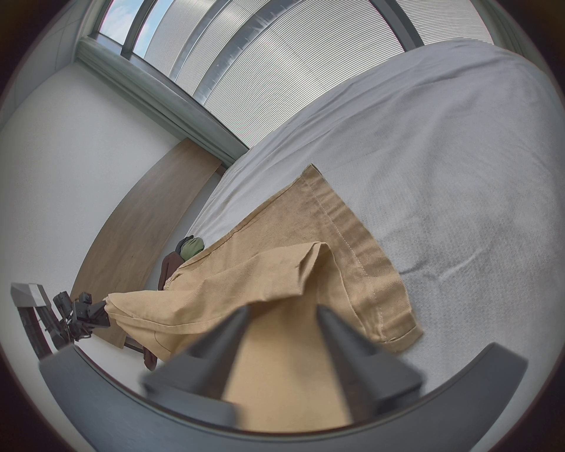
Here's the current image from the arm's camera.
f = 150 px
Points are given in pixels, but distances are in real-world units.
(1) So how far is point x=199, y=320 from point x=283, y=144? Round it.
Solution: About 20 inches.
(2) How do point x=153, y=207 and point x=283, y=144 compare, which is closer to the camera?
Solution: Point x=283, y=144.
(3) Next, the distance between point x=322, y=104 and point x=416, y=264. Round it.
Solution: About 26 inches.
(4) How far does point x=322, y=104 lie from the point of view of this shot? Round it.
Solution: About 20 inches.
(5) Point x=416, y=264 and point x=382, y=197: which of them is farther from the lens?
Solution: Point x=382, y=197.
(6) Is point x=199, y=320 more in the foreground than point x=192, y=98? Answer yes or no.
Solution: Yes.
